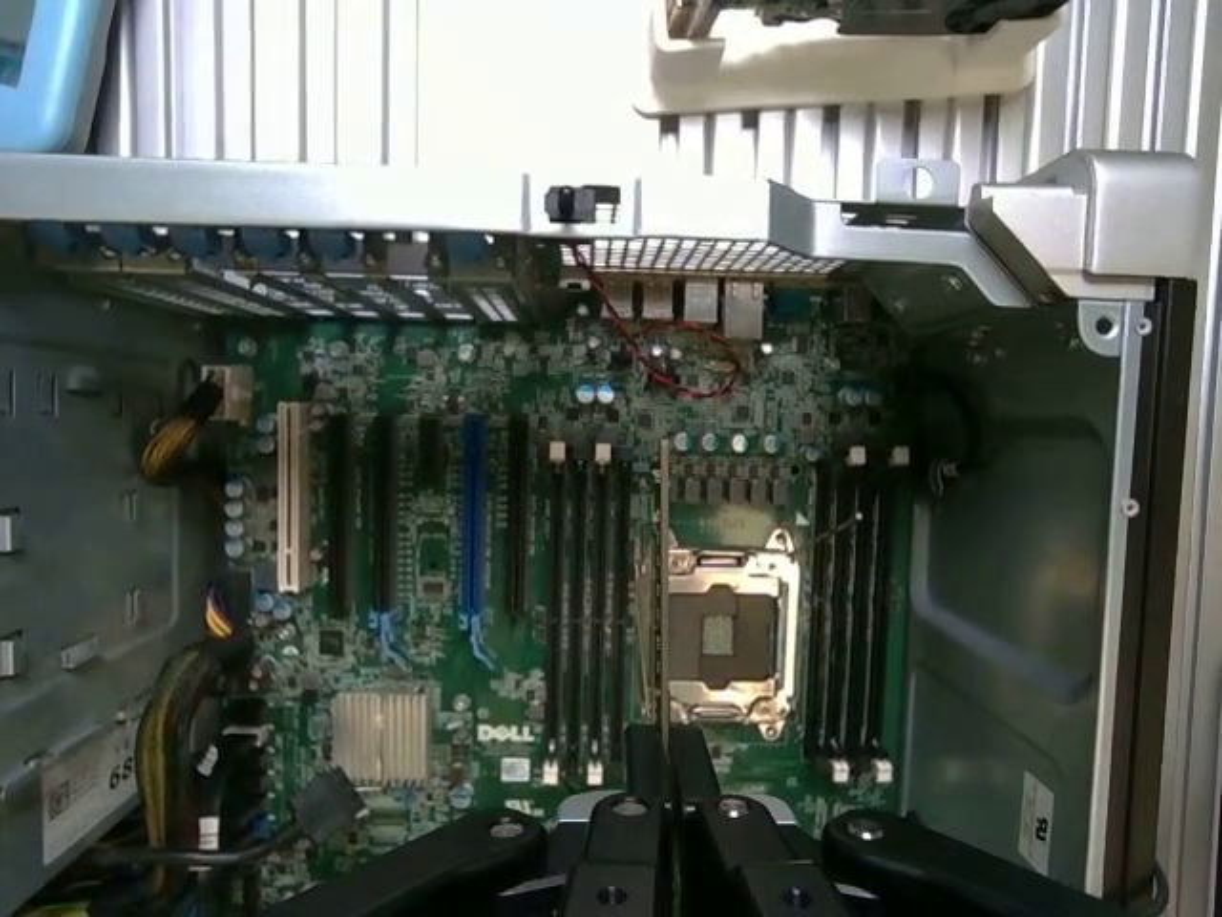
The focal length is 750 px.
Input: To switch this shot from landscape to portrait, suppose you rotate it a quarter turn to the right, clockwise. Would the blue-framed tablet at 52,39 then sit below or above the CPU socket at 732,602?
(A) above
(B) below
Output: A
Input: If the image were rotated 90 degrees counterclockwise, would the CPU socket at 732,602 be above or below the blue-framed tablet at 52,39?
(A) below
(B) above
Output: B
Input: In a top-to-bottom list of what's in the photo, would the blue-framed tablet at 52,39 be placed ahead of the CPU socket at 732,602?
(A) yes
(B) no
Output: A
